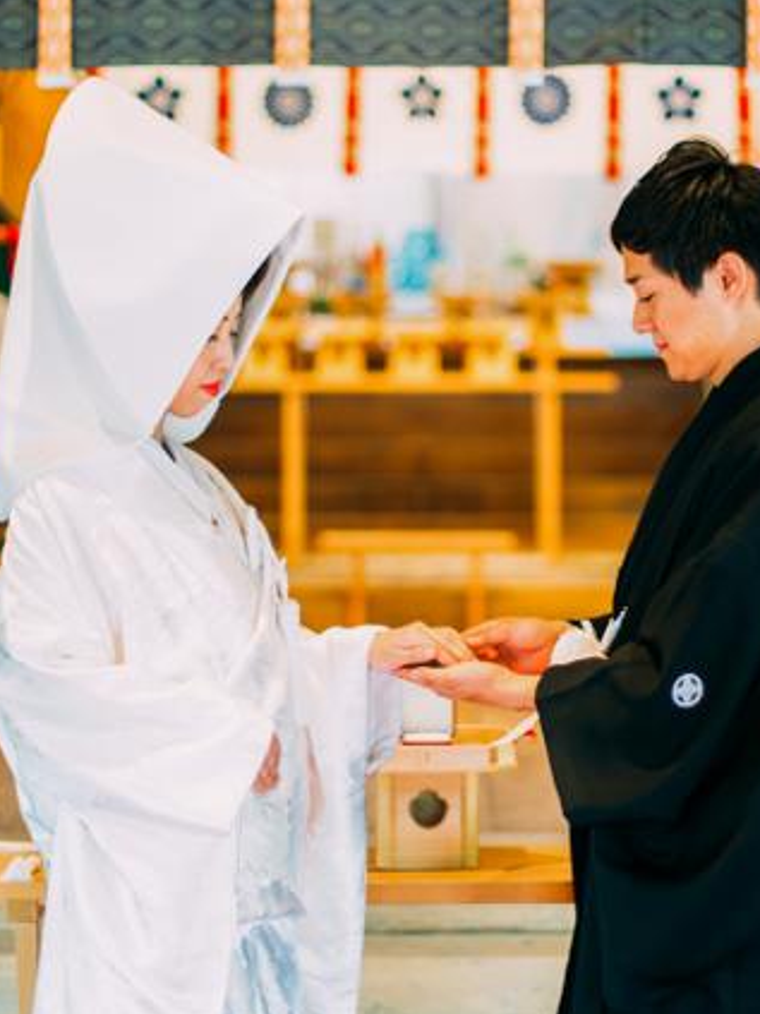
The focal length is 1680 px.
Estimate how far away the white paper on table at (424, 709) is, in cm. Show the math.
Opposite edges: (410, 683), (410, 744)
True size: about 12.6 cm
Size in the image = 744 - 683 = 61 px
Depth = focal length * true size / size in the image = 1680 * 12.6 / 61 = 347.0 cm
